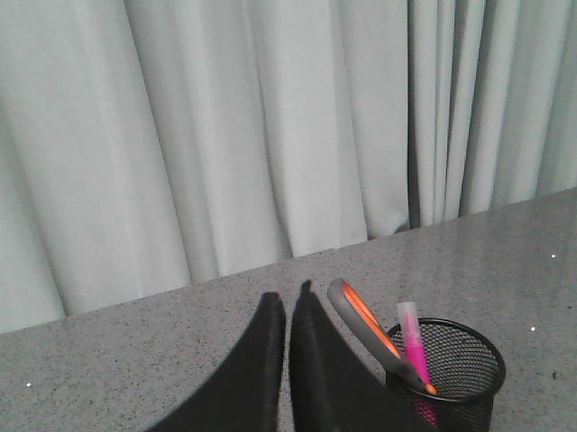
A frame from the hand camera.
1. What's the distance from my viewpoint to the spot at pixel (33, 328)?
The camera sees the spot at pixel (33, 328) at a depth of 53.4 cm.
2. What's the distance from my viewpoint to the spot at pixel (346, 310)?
The camera sees the spot at pixel (346, 310) at a depth of 28.4 cm.
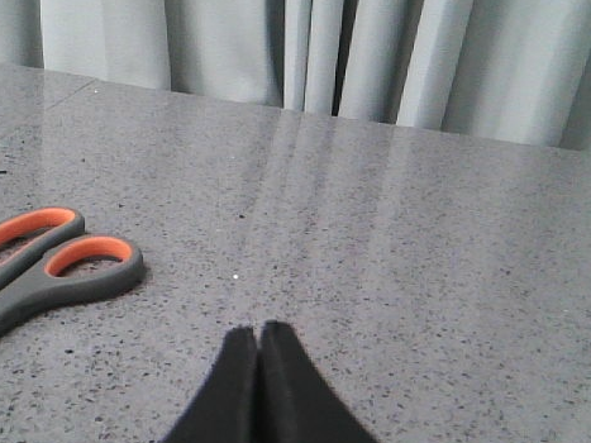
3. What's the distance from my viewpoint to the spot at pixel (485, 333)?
The camera sees the spot at pixel (485, 333) at a depth of 30.1 cm.
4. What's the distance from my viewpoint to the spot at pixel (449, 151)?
The camera sees the spot at pixel (449, 151) at a depth of 56.5 cm.
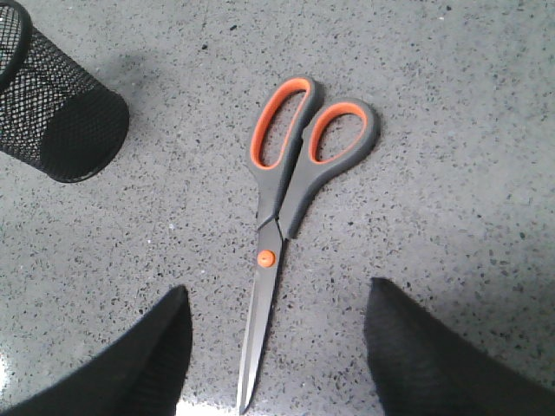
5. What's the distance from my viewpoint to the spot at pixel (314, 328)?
The camera sees the spot at pixel (314, 328) at a depth of 22.7 cm.
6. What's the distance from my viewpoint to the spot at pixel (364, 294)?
The camera sees the spot at pixel (364, 294) at a depth of 22.4 cm.
